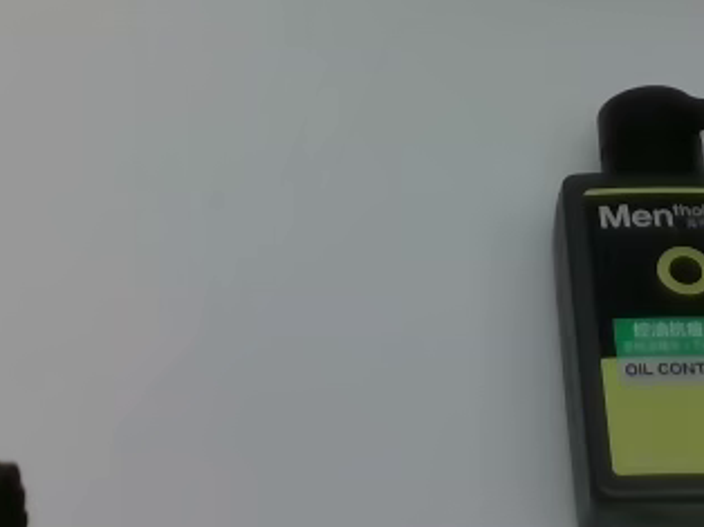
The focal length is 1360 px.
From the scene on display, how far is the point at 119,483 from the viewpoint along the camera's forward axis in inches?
15.93

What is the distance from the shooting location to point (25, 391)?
42.1 cm

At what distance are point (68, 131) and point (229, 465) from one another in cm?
13.8

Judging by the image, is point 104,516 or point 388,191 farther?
point 388,191

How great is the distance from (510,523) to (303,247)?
11.2cm

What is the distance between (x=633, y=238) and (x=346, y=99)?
0.412 feet

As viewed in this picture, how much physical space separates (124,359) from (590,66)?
19.2 centimetres

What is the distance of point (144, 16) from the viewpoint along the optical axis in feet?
1.631

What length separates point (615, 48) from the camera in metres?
0.482

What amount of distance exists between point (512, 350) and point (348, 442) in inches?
2.30

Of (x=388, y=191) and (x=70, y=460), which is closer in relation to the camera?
(x=70, y=460)

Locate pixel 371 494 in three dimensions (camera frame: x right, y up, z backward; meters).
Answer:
(0.006, -0.066, -0.399)

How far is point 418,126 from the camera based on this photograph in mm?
467

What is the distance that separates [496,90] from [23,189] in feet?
0.541

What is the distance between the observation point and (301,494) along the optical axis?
0.400m

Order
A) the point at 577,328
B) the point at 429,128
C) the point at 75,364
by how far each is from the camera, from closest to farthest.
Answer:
the point at 577,328
the point at 75,364
the point at 429,128

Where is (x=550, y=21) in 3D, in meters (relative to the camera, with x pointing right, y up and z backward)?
(0.073, 0.088, -0.490)

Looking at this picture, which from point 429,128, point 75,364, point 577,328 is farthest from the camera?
point 429,128

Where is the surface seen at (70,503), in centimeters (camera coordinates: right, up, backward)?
(-8.0, -6.8, -40.2)

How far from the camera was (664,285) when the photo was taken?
1.272 ft

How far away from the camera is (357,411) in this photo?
0.413 meters

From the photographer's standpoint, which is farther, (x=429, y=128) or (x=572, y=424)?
(x=429, y=128)

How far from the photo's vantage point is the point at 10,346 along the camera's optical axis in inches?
16.90
